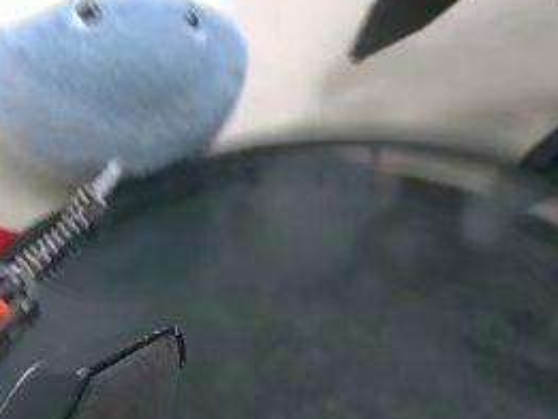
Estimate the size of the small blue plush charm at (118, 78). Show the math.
Real size ~ 7.8 cm
Edge pixels: (13, 149), (228, 5)
Size in pixels = sqrt((228 - 13)**2 + (149 - 5)**2) = 259 px
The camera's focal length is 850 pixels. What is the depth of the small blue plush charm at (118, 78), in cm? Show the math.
Depth = focal length * real size / size in pixels = 850 * 7.8 / 259 = 25.6 cm
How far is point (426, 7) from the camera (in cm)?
30.3
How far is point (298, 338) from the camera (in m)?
0.219
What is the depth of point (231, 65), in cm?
25.9
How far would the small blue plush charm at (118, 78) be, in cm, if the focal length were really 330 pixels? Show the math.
Depth = focal length * real size / size in pixels = 330 * 7.8 / 259 = 9.9 cm
